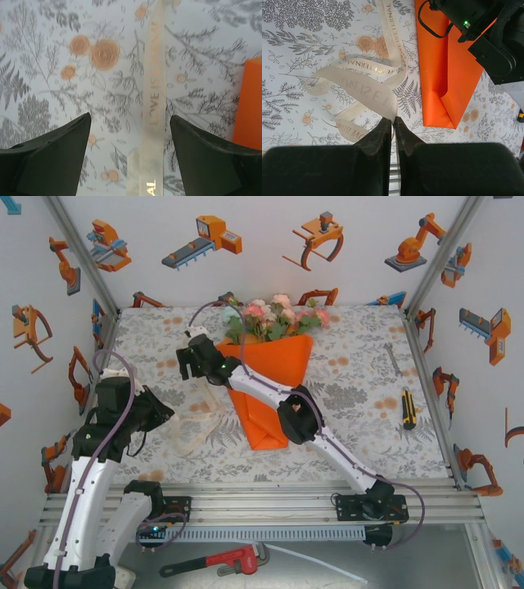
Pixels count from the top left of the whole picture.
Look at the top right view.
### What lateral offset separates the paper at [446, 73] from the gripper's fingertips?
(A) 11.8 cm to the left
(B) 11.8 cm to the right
B

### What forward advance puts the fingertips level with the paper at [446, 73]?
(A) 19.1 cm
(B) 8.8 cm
A

